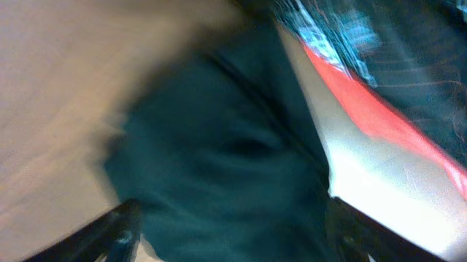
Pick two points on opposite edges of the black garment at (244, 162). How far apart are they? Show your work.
True span ≈ 19.7 cm
Edge pixels: (141, 205), (316, 134)
Span in pixels = √((316 - 141)² + (205 - 134)²) = 189 px
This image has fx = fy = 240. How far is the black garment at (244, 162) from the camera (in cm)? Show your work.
Distance from the camera = focal length · true span / span in pixels = 240 · 19.7 / 189 = 25.0 cm
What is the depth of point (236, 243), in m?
0.259
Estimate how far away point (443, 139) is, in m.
0.194
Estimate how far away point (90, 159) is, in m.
0.259
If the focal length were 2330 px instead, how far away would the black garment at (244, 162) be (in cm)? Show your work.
Distance from the camera = focal length · true span / span in pixels = 2330 · 19.7 / 189 = 242.9 cm
